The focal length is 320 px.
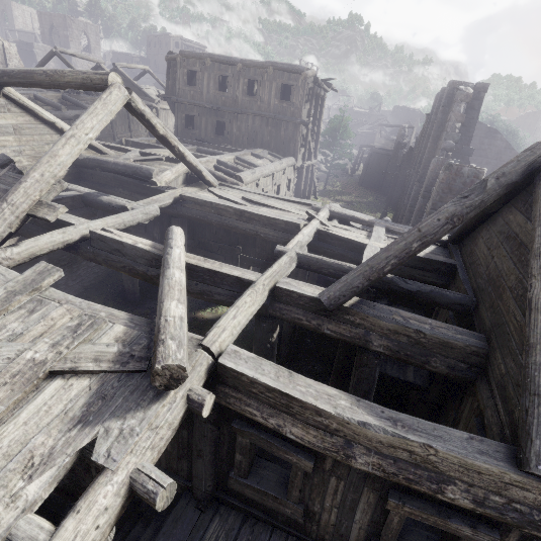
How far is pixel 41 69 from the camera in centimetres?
903

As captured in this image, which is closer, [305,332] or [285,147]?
[305,332]

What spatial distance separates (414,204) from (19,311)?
21888 mm

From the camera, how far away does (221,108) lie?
23.3 m

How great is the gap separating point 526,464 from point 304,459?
2.67 m

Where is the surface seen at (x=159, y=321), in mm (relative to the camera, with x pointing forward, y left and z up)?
(4576, 1547, -718)

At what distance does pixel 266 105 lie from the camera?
22407 millimetres

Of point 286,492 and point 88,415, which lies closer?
point 88,415

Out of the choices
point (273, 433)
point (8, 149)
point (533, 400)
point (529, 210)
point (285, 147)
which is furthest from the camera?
point (285, 147)

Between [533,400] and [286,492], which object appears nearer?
[533,400]

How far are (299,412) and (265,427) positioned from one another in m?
0.79

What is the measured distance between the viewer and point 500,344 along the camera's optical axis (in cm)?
512

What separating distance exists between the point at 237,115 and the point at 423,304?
1818 centimetres

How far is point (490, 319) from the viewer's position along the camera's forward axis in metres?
5.81

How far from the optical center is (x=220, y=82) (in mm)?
23225

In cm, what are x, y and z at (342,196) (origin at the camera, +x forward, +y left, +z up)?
(3908, -870, 878)

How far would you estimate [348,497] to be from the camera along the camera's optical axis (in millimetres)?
4518

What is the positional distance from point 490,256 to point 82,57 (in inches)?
1568

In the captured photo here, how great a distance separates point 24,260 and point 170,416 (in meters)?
5.01

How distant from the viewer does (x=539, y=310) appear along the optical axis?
164 inches

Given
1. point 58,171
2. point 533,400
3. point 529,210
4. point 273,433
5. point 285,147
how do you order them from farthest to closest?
point 285,147 → point 58,171 → point 529,210 → point 273,433 → point 533,400

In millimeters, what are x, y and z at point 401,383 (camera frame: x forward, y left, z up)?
(8819, -3733, -3219)

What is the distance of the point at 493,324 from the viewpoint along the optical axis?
221 inches
